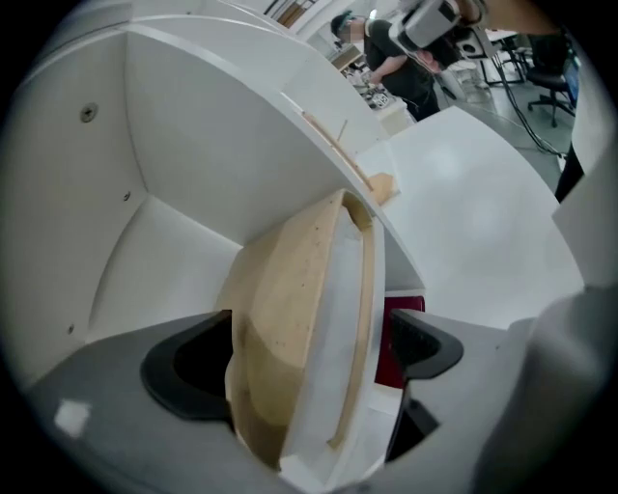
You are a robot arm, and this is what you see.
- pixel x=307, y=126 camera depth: 0.076 metres
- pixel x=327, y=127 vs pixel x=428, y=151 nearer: pixel x=428, y=151
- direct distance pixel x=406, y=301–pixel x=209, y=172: 0.327 metres
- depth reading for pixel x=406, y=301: 0.220 metres
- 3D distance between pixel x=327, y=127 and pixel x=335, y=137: 0.060 metres
